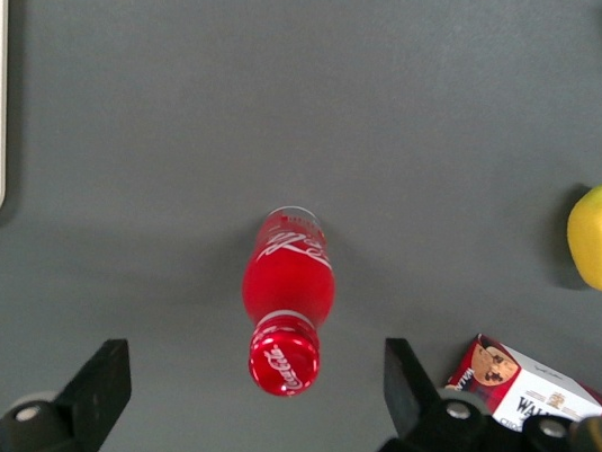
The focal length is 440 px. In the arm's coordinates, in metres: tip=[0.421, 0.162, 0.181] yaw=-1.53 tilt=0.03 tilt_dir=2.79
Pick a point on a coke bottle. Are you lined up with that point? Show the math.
Coke bottle: pixel (288, 284)
Spot straight below the gripper: (262, 282)
Gap right in the image ~ 0.013 m
Gap up in the image ~ -0.001 m
Image right, in the arm's axes = (cos(yaw), sin(yaw)) = (cos(-1.53), sin(-1.53)) = (0.041, -0.999)
Image up, in the arm's axes = (-sin(yaw), cos(yaw)) = (0.999, 0.041)
Move = gap right * image right + gap up * image up = 0.013 * (0.041, -0.999) + (-0.001) * (0.999, 0.041) = (0.000, -0.013) m
Goal = tip + move = (0.421, 0.162) + (0.000, -0.013) = (0.421, 0.149) m
Distance to move = sqrt(0.000**2 + (-0.013)**2) = 0.013 m
Lined up (within 0.02 m)? 0.013 < 0.02, so yes
